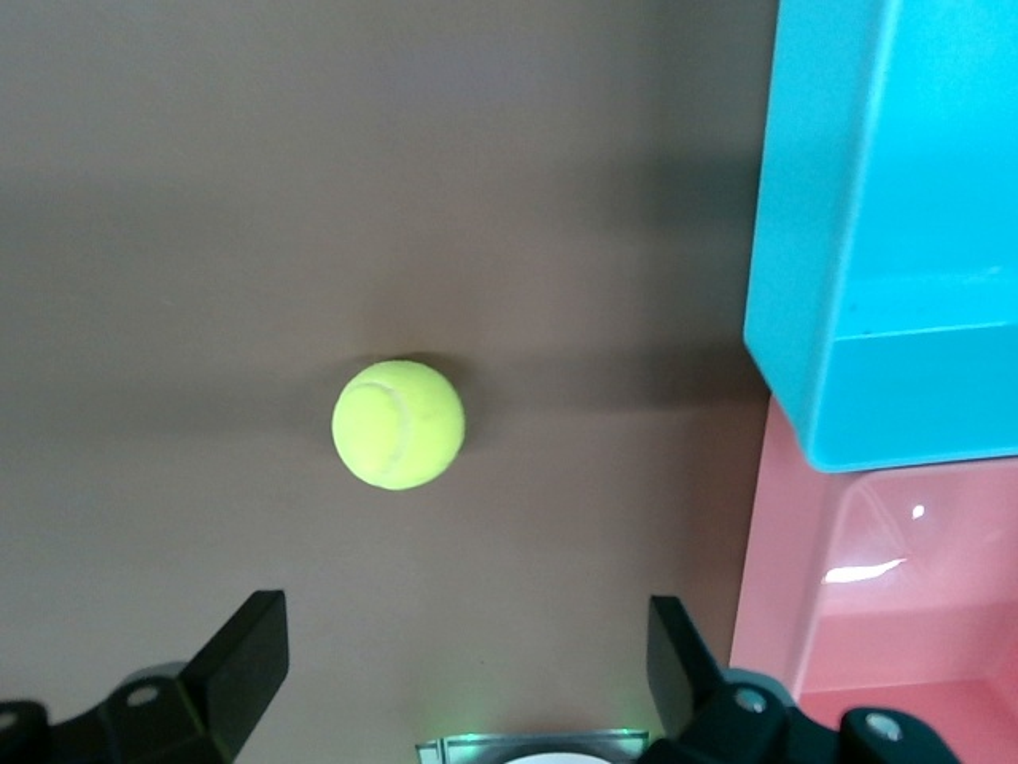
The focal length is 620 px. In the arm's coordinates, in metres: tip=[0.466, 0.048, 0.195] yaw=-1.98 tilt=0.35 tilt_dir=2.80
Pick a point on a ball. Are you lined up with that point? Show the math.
Ball: pixel (400, 424)
Going straight down, the gripper lands at: (479, 329)
Offset right in the image ≈ -0.040 m
Offset up in the image ≈ -0.027 m
Image right, in the arm's axes = (cos(yaw), sin(yaw)) = (cos(-1.98), sin(-1.98)) = (-0.398, -0.917)
Image up, in the arm's axes = (-sin(yaw), cos(yaw)) = (0.917, -0.398)
Move = offset right * image right + offset up * image up = -0.040 * (-0.398, -0.917) + (-0.027) * (0.917, -0.398) = (-0.009, 0.047) m
Goal = tip + move = (0.466, 0.048) + (-0.009, 0.047) = (0.457, 0.095) m
Distance to move = sqrt((-0.009)^2 + 0.047^2) = 0.048 m
Lined up (within 0.02 m)? 0.048 >= 0.02, so no
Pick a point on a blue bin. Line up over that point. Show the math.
Blue bin: pixel (875, 239)
Going straight down, the gripper lands at: (479, 329)
Offset right in the image ≈ 0.214 m
Offset up in the image ≈ 0.047 m
Image right, in the arm's axes = (cos(yaw), sin(yaw)) = (cos(-1.98), sin(-1.98)) = (-0.398, -0.917)
Image up, in the arm's axes = (-sin(yaw), cos(yaw)) = (0.917, -0.398)
Move = offset right * image right + offset up * image up = 0.214 * (-0.398, -0.917) + 0.047 * (0.917, -0.398) = (-0.042, -0.215) m
Goal = tip + move = (0.466, 0.048) + (-0.042, -0.215) = (0.424, -0.167) m
Distance to move = sqrt((-0.042)^2 + (-0.215)^2) = 0.219 m
Lined up before the move (within 0.02 m)? 0.219 >= 0.02, so no
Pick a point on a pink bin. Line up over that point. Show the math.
Pink bin: pixel (889, 605)
Going straight down, the gripper lands at: (479, 329)
Offset right in the image ≈ 0.301 m
Offset up in the image ≈ -0.230 m
Image right, in the arm's axes = (cos(yaw), sin(yaw)) = (cos(-1.98), sin(-1.98)) = (-0.398, -0.917)
Image up, in the arm's axes = (-sin(yaw), cos(yaw)) = (0.917, -0.398)
Move = offset right * image right + offset up * image up = 0.301 * (-0.398, -0.917) + (-0.230) * (0.917, -0.398) = (-0.331, -0.184) m
Goal = tip + move = (0.466, 0.048) + (-0.331, -0.184) = (0.135, -0.136) m
Distance to move = sqrt((-0.331)^2 + (-0.184)^2) = 0.379 m
Lined up before the move (within 0.02 m)? 0.379 >= 0.02, so no
